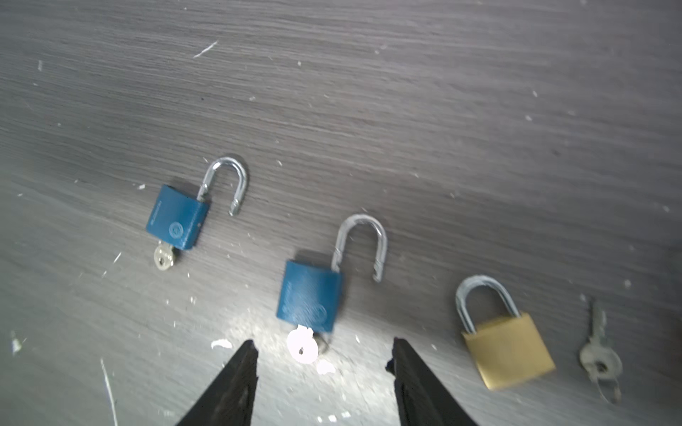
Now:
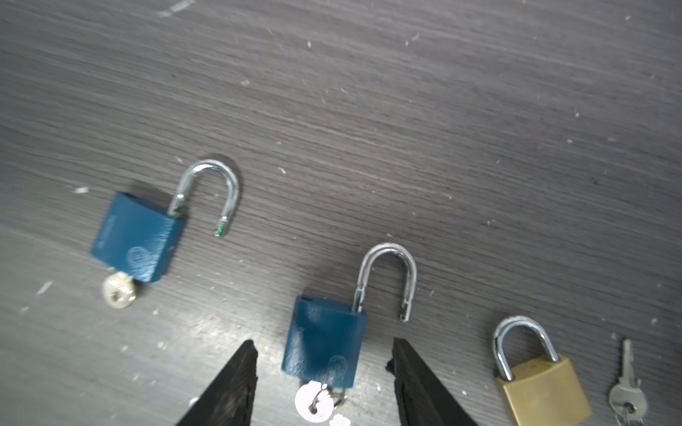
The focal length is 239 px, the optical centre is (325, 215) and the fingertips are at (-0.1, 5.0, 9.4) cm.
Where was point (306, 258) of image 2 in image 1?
[297, 231]
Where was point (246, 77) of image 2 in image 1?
[252, 94]
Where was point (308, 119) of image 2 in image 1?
[298, 121]
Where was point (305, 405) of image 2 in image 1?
[296, 349]
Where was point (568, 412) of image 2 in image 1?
[529, 364]
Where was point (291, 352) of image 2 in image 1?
[283, 302]
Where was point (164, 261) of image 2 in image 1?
[194, 235]
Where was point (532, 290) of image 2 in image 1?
[497, 255]
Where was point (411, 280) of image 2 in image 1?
[382, 246]
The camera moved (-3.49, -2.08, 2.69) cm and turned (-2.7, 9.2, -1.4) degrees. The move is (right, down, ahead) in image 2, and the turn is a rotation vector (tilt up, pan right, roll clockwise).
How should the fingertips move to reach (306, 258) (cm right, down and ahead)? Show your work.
In image 1: (297, 231)
Lens distortion: small
With the camera's turn undone = (297, 231) rotated by (2.7, -9.2, 1.4) degrees = (257, 219)
Parallax in x = 257 − 306 = -49 px
Pixels from centre = 257 − 325 = -68 px
Depth = (focal length × move right − pixels from centre × move ahead) / parallax = (239 × (-3.49) − (-68) × 2.69) / (-49) = (-834.11 − (-182.92)) / (-49) = -651.19 / (-49) = 13.3 cm
Right of the camera ≈ -1.1 cm
Down from the camera ≈ 2.2 cm
From the fingertips = (right, down, depth) − fingertips = (-1.1, 2.2, 13.3) − (-0.1, 5.0, 9.4) = (-1.0, -2.8, 3.9) cm
Between the fingers? no
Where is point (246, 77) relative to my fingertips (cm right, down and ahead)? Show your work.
In image 1: (252, 94)
Lens distortion: small
With the camera's turn undone = (252, 94) rotated by (2.7, -9.2, 1.4) degrees = (208, 68)
Parallax in x = 208 − 246 = -38 px
Pixels from centre = 208 − 325 = -117 px
Depth = (focal length × move right − pixels from centre × move ahead) / parallax = (239 × (-3.49) − (-117) × 2.69) / (-38) = (-834.11 − (-314.73)) / (-38) = -519.38 / (-38) = 13.7 cm
Right of the camera ≈ -4.5 cm
Down from the camera ≈ -7.4 cm
From the fingertips = (right, down, depth) − fingertips = (-4.5, -7.4, 13.7) − (-0.1, 5.0, 9.4) = (-4.4, -12.4, 4.3) cm
Between the fingers? no
